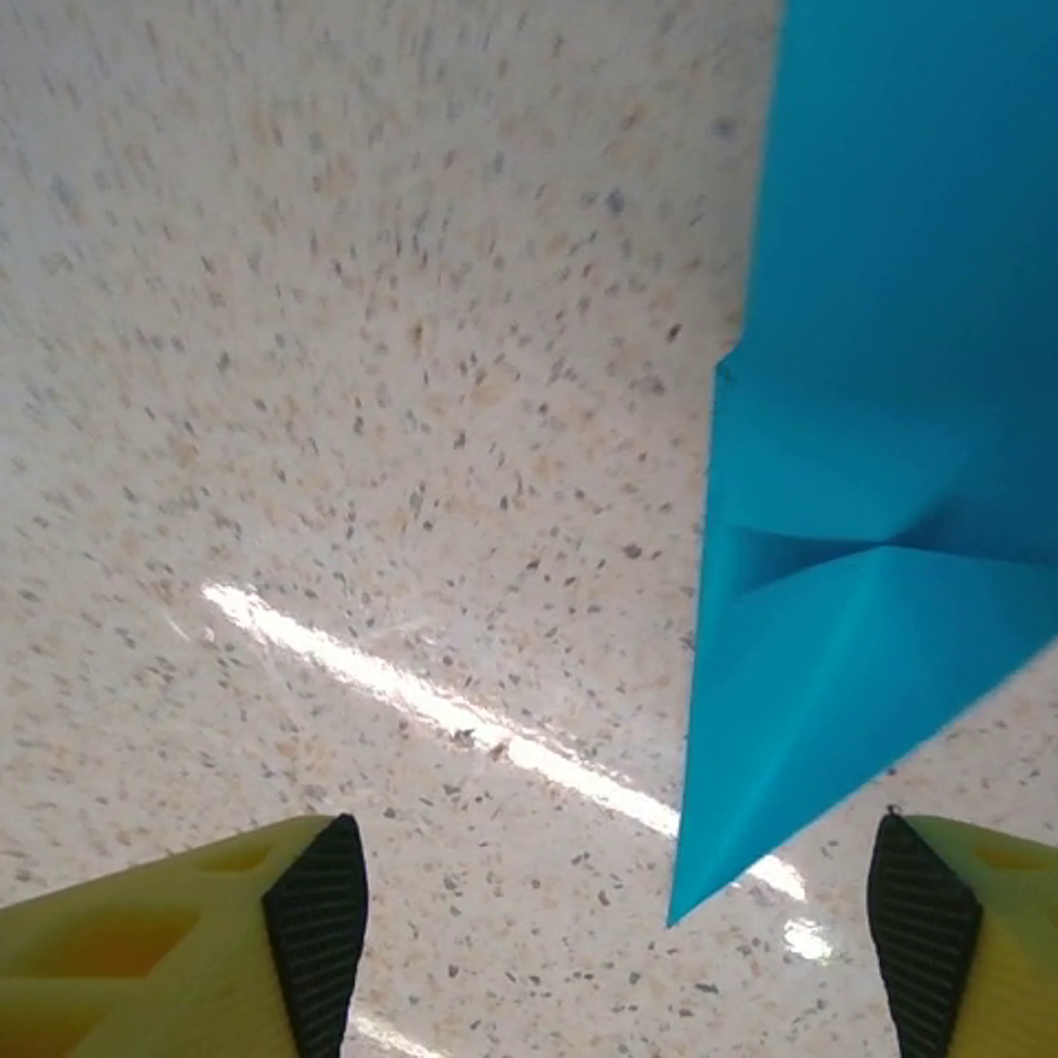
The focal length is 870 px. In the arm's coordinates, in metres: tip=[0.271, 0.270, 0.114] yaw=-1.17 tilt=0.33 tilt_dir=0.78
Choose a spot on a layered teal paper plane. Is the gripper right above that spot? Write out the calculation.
Layered teal paper plane: pixel (995, 175)
Going straight down, the gripper lands at: (673, 622)
Gap right in the picture ~ 0.063 m
Gap up in the picture ~ 0.093 m
Picture right, in the arm's axes = (cos(yaw), sin(yaw)) = (cos(-1.17), sin(-1.17)) = (0.390, -0.921)
Picture up, in the arm's axes = (-sin(yaw), cos(yaw)) = (0.921, 0.390)
Move = gap right * picture right + gap up * picture up = 0.063 * (0.390, -0.921) + 0.093 * (0.921, 0.390) = (0.110, -0.022) m
New position = tip + move = (0.271, 0.270) + (0.110, -0.022) = (0.381, 0.248) m
Distance to move = sqrt(0.110**2 + (-0.022)**2) = 0.112 m
Lined up (within 0.02 m)? 0.112 >= 0.02, so no
